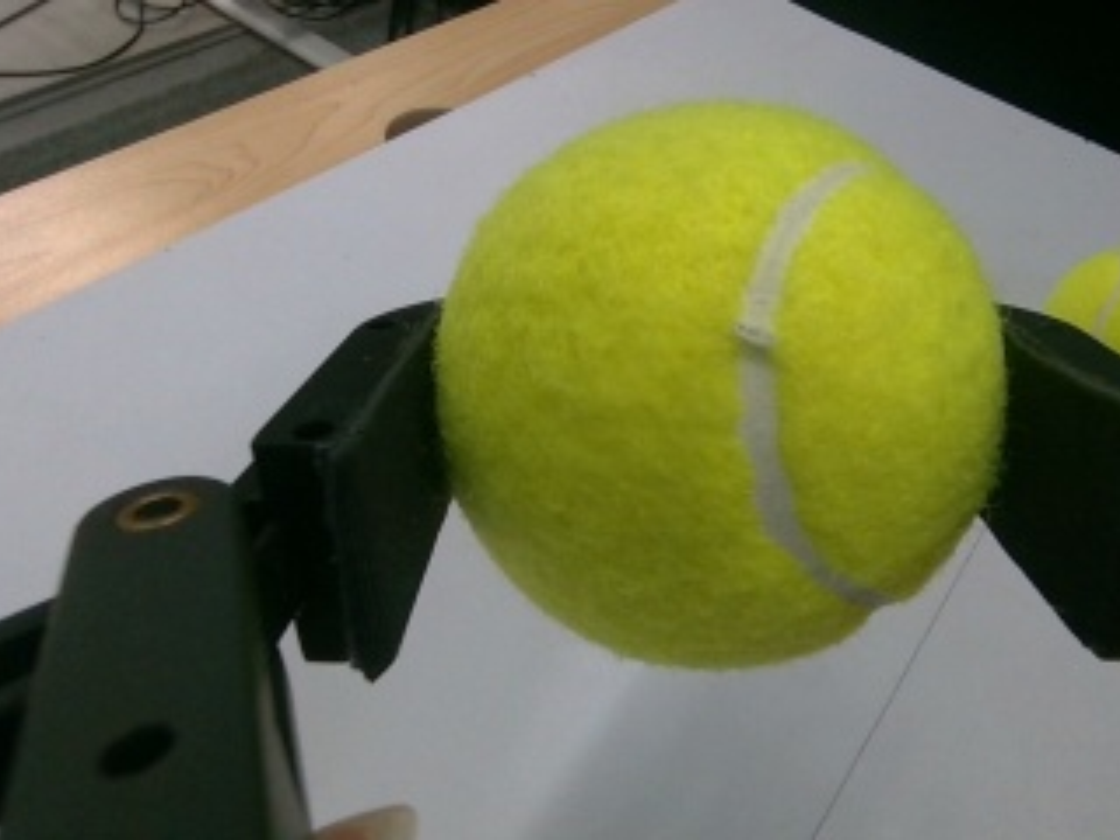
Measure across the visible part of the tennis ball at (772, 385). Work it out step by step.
Real span: about 6.6 cm
Edge pixels: (439, 385), (1002, 385)
Apparent span = 1002 - 439 = 563 px
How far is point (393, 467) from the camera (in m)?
0.09
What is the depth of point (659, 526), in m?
0.08
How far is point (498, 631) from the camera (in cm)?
21.4
